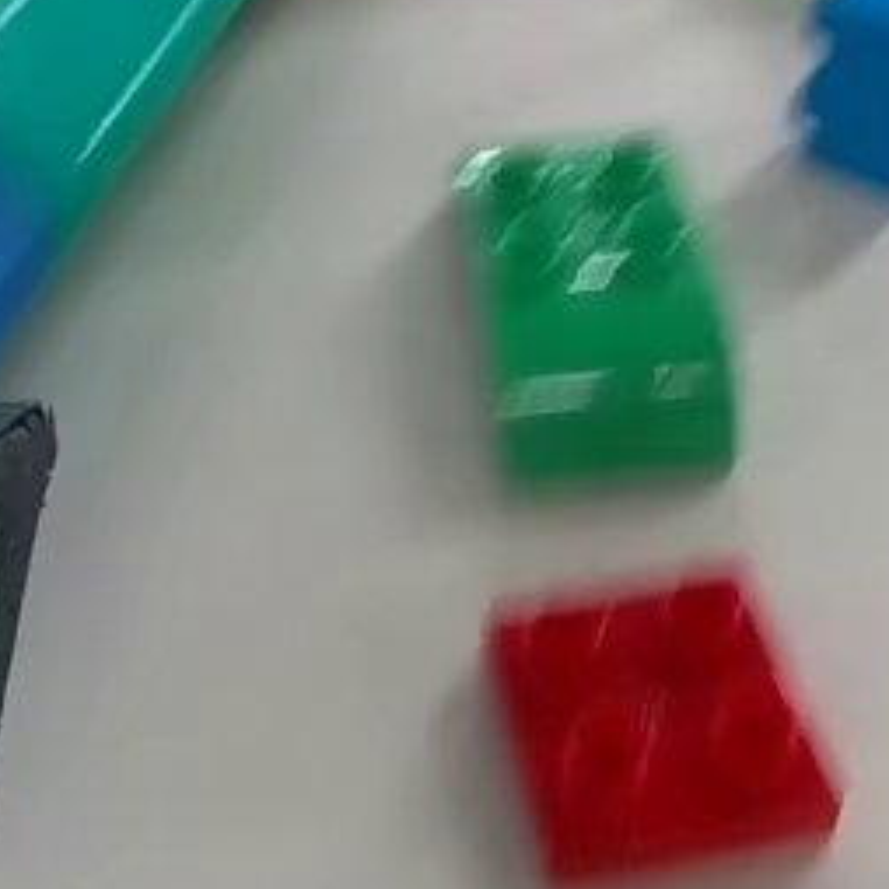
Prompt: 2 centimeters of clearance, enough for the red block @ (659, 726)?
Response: no

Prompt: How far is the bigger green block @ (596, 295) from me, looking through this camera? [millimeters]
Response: I'd estimate 191 millimeters.

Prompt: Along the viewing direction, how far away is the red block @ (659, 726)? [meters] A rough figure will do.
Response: Its depth is about 0.15 meters.

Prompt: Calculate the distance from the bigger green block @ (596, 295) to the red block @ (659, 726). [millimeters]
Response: Close to 64 millimeters.

